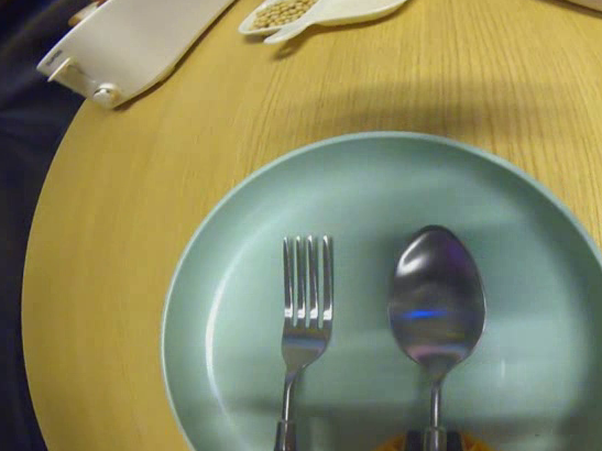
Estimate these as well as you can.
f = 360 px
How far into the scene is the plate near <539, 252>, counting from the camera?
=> Somewhere near 11.8 centimetres.
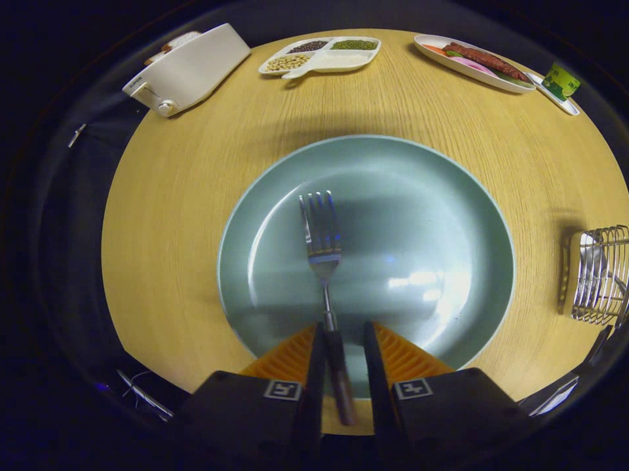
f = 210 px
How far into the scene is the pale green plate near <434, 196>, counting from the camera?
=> Somewhere near 13.6 centimetres.
